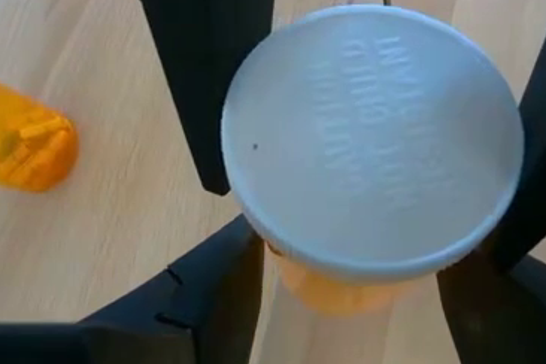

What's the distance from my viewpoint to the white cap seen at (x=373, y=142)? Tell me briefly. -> 73 millimetres from the camera.
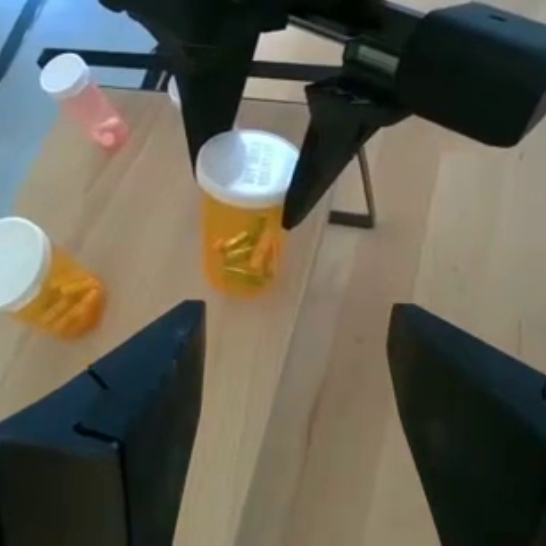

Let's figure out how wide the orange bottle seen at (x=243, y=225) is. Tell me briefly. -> Around 37 millimetres across.
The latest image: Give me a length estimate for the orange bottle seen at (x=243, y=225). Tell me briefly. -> Roughly 85 millimetres.
